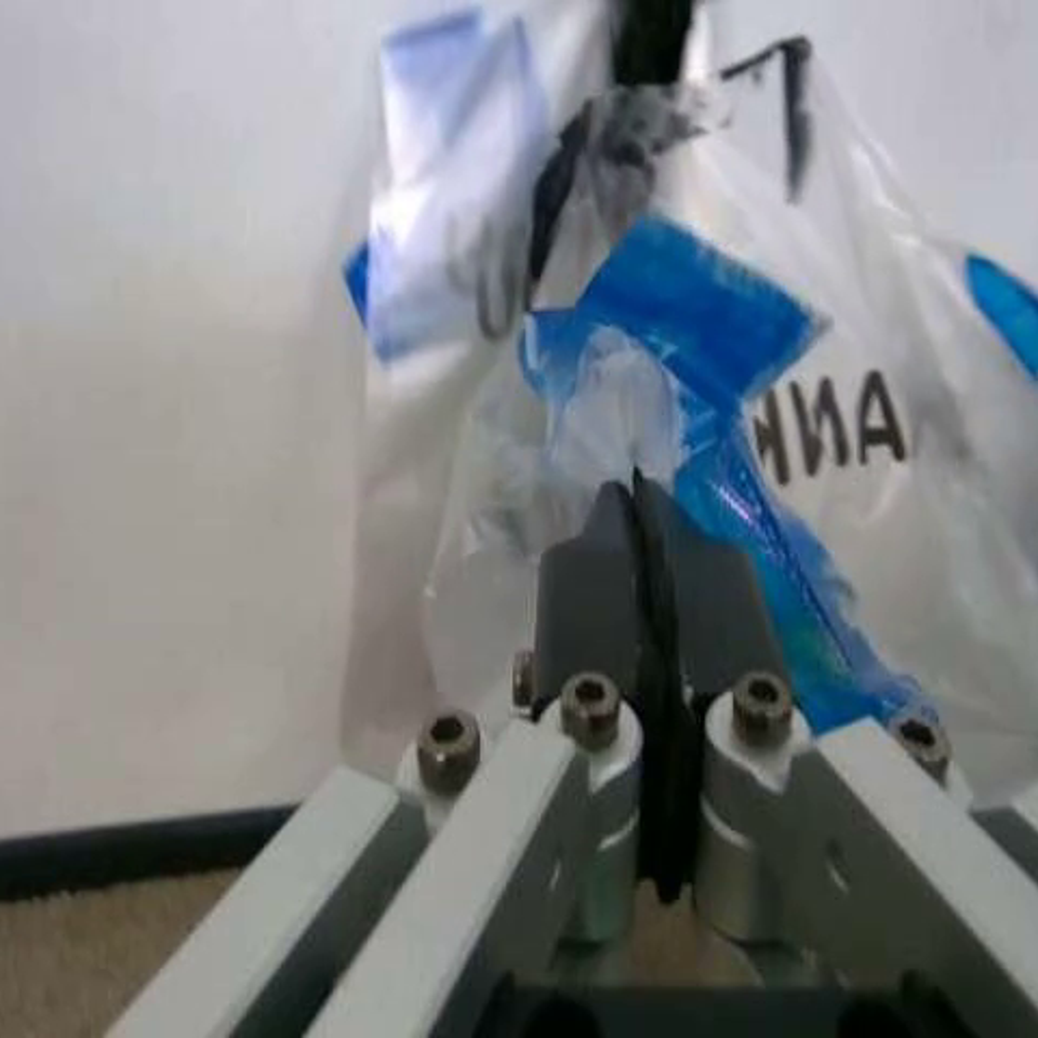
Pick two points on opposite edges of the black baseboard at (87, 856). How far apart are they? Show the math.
Real size ≈ 4.1 cm
Opposite edges: (83, 831), (92, 886)
Size in the image = √((92 - 83)² + (886 - 831)²) = 56 px
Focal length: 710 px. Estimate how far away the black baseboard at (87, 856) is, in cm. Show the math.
Distance = focal length · real size / size in the image = 710 · 4.1 / 56 = 52.0 cm
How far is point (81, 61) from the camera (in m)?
0.318
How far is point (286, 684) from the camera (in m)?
0.521
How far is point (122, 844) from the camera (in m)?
0.537
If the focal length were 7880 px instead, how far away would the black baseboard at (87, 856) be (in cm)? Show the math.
Distance = focal length · real size / size in the image = 7880 · 4.1 / 56 = 576.9 cm
